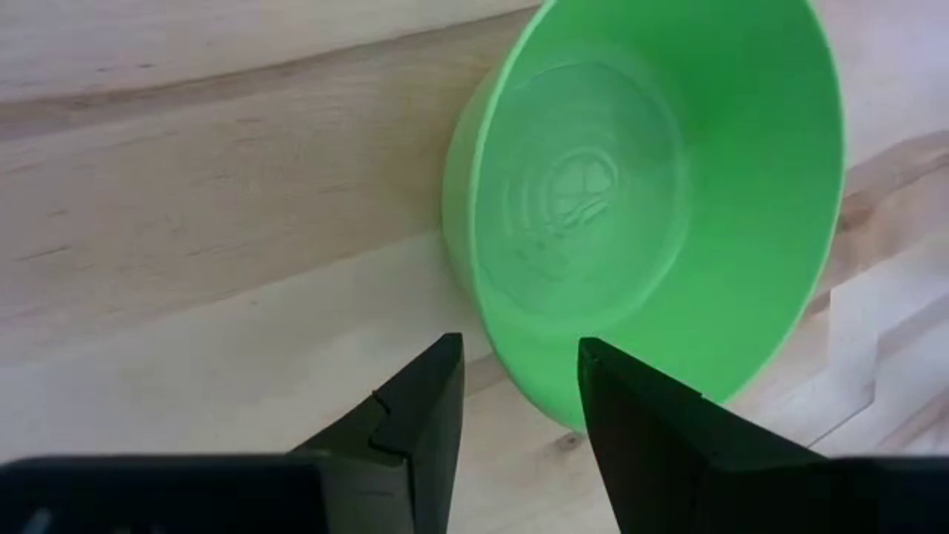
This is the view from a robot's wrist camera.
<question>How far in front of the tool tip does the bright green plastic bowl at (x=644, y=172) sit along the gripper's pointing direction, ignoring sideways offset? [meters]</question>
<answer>0.069</answer>
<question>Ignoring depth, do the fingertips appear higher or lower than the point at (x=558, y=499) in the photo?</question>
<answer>higher</answer>
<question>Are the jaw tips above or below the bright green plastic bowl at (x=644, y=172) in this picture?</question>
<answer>below</answer>
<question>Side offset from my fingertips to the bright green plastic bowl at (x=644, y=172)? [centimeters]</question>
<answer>right 4.6</answer>
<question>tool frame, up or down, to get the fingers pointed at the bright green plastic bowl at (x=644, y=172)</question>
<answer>up</answer>
